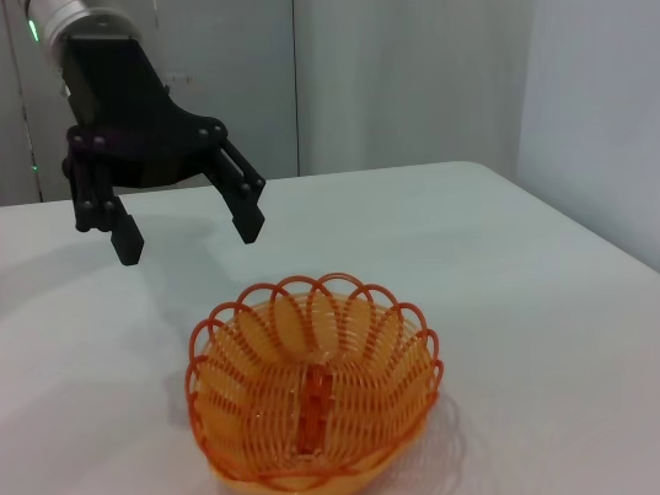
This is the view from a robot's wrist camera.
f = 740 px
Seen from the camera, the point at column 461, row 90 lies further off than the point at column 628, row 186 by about 12 in.
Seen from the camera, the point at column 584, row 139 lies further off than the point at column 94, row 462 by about 13 in.
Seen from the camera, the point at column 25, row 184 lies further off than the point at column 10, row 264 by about 37 in.
